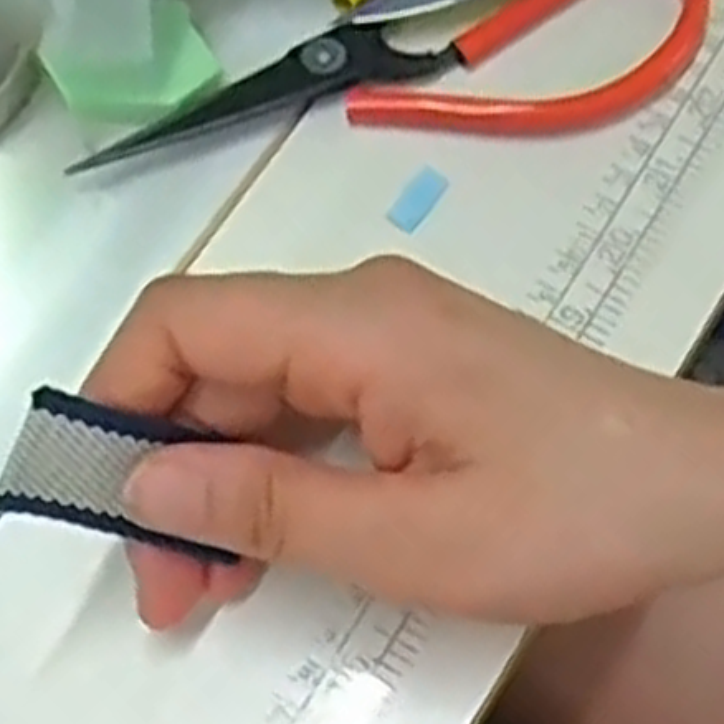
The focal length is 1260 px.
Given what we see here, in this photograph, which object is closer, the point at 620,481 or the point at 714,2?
the point at 620,481

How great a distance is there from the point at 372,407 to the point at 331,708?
78 mm

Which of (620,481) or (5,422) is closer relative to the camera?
(620,481)

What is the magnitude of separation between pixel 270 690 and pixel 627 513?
93mm

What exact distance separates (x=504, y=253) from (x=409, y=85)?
0.054 m

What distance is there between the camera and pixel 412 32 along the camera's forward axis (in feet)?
1.133

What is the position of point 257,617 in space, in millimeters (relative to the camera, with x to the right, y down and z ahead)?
(-24, 58, 282)

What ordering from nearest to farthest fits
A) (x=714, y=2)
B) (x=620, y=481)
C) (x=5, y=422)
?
(x=620, y=481)
(x=5, y=422)
(x=714, y=2)

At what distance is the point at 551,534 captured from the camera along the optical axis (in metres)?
0.237

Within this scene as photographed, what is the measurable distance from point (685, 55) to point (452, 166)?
0.240 ft

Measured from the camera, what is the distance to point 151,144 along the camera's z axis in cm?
33.6

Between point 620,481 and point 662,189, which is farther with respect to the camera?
point 662,189

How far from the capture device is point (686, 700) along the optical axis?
45.8 cm

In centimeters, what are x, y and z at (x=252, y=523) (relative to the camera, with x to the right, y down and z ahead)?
(-2.2, 3.2, 25.0)

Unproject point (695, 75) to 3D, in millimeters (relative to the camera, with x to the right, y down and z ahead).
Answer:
(90, -77, 346)

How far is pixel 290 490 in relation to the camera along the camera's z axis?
246mm

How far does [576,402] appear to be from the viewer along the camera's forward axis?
23.8cm

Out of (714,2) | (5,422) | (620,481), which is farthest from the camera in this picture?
(714,2)

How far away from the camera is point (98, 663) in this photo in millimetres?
279

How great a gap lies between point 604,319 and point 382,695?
0.357 ft

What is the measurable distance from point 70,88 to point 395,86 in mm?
85

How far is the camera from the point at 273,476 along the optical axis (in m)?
0.247

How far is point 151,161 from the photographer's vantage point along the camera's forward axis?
0.335 metres
